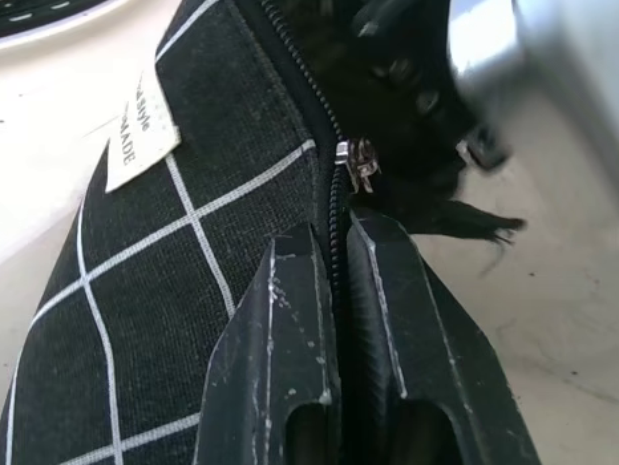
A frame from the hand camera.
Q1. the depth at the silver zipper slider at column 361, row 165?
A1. Estimated at 0.100 meters.

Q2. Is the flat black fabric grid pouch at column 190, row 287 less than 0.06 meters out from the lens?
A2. no

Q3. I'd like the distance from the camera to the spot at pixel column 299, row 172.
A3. Estimated at 0.102 meters.

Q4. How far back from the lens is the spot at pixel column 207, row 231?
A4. Looks like 0.111 meters.

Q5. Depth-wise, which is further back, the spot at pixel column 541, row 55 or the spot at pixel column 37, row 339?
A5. The spot at pixel column 37, row 339 is farther.

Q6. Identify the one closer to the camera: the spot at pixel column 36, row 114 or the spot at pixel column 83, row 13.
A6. The spot at pixel column 36, row 114 is closer.

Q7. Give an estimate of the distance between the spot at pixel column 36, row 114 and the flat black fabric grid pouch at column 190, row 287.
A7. roughly 0.180 meters

